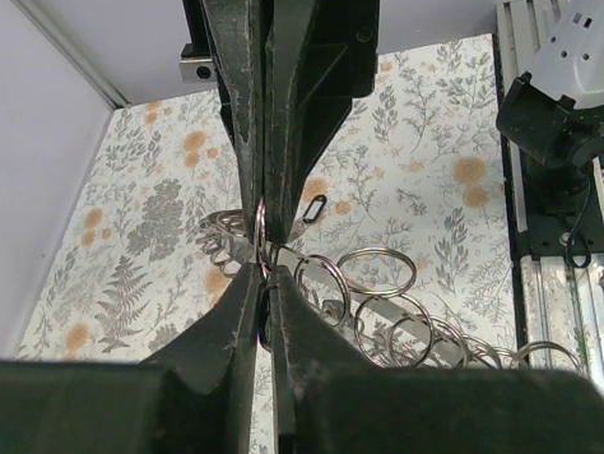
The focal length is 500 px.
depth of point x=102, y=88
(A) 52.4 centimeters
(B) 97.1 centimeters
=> (B) 97.1 centimeters
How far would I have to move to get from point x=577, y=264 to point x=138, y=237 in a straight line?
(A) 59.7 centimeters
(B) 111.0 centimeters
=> (A) 59.7 centimeters
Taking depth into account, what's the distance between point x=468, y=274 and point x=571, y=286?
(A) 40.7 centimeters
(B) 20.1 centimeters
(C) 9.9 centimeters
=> (C) 9.9 centimeters
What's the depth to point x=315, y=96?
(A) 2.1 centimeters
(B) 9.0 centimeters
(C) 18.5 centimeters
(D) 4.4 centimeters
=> (C) 18.5 centimeters
